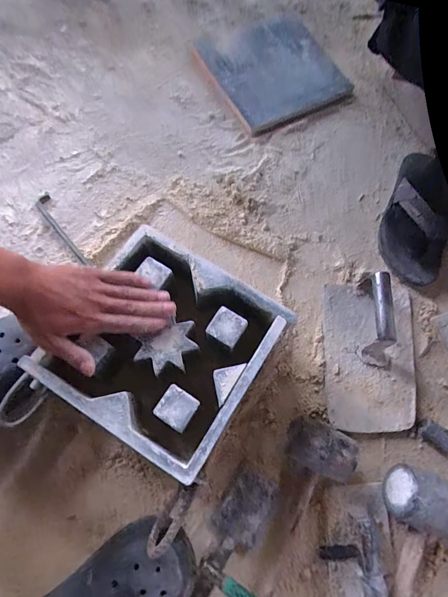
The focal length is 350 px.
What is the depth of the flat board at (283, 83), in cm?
73.2
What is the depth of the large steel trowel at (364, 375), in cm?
52.0
